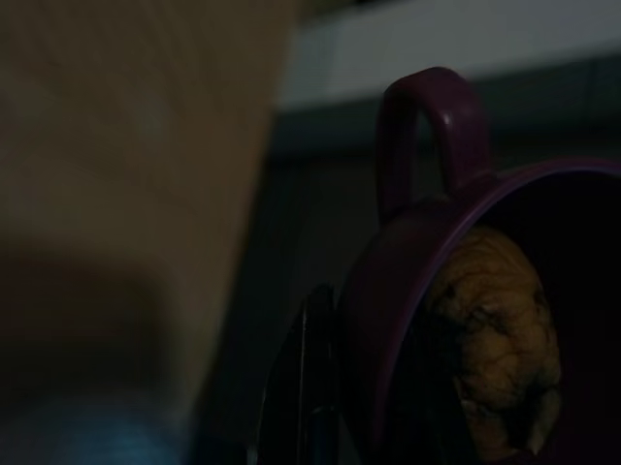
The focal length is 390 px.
Query: Where along the depth axis is pixel <484, 235>, counting from the camera?
(a) 0.10m
(b) 0.06m
Result: a
Query: What is the direct line distance between pixel <484, 235> and pixel <464, 263>? A rough figure will do.
Result: 0.01m
Query: How far back from the lens is pixel <457, 81>?
(a) 0.08m
(b) 0.01m
(c) 0.04m
(d) 0.02m
Result: a
Query: Can you tell how far pixel <464, 263> is from the camera?
(a) 0.05m
(b) 0.10m
Result: b
Query: Depth reading at pixel <402, 139>?
(a) 0.20m
(b) 0.10m
(c) 0.41m
Result: b
Query: Please compute the straight-line distance between pixel <382, 422> and pixel <496, 442>.
(a) 0.02m
(b) 0.05m
Result: b
Query: Verify: pixel <382, 422> has smaller depth from the camera than pixel <496, 442>.
(a) No
(b) Yes
Result: b
